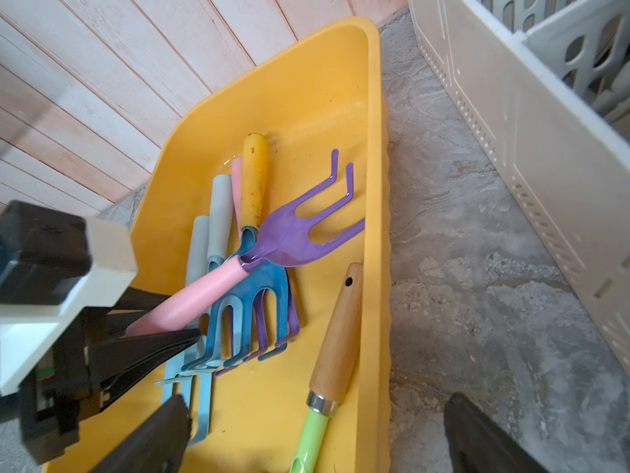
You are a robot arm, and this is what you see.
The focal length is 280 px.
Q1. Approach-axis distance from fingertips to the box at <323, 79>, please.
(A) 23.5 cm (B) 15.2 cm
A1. A

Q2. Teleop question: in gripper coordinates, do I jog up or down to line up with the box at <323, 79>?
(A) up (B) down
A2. A

